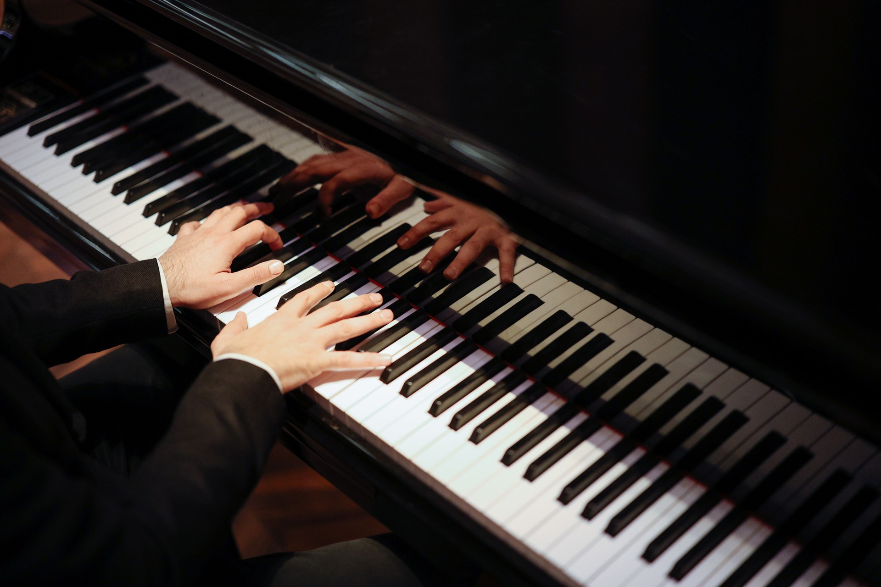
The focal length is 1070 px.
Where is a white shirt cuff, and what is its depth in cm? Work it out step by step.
Position in the image: (167, 301)
Endpoints: (158, 259), (173, 331)
Size in the image = sqrt((173 - 158)^2 + (331 - 259)^2) = 74 px
Actual size ≈ 7.8 cm
Distance from the camera = focal length * actual size / size in the image = 1070 * 7.8 / 74 = 112.8 cm
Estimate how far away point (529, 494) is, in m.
0.955
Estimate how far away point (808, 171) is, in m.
0.924
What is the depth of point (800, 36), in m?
1.036
